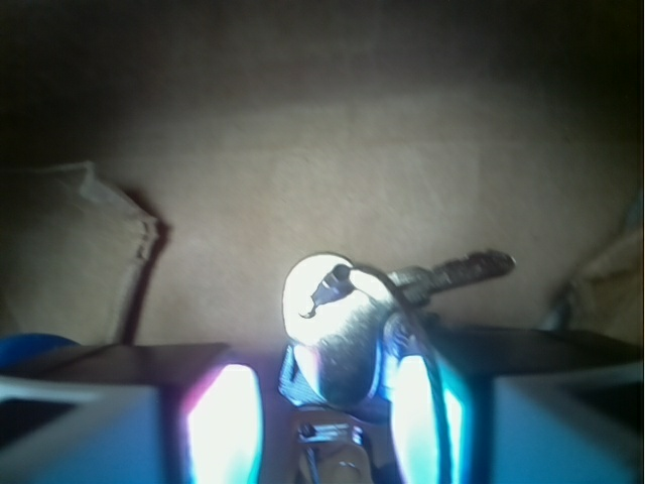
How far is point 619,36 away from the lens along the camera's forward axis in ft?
0.206

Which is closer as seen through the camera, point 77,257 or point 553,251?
point 553,251

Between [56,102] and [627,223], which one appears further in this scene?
[56,102]

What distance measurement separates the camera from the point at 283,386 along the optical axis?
7.5 cm

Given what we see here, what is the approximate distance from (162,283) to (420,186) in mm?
67

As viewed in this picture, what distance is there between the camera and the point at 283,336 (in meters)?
0.077

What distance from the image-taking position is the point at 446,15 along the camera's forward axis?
0.067 meters

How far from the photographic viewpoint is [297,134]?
0.081m

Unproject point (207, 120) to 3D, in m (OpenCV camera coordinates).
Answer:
(-0.026, -0.033, 0.085)

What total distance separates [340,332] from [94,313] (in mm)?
65

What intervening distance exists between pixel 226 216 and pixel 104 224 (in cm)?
3.5

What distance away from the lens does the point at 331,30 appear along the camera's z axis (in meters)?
0.072

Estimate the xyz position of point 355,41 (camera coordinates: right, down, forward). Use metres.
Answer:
(0.011, -0.046, 0.073)

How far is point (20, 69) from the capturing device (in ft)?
0.263

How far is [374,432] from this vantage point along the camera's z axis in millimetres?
71

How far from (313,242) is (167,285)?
0.039m

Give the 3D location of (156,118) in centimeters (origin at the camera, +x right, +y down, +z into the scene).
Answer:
(-4.0, -3.4, 8.7)

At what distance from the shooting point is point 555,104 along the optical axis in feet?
0.230

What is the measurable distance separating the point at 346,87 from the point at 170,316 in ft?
0.230

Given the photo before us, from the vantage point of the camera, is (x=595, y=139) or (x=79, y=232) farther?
(x=79, y=232)

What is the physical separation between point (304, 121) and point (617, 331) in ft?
0.272
